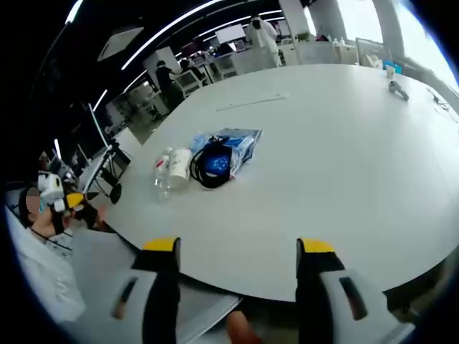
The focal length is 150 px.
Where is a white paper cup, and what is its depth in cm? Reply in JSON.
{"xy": [181, 157], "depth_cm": 34.1}
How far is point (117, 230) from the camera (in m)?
0.346
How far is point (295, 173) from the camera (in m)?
0.269
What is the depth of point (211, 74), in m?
3.419
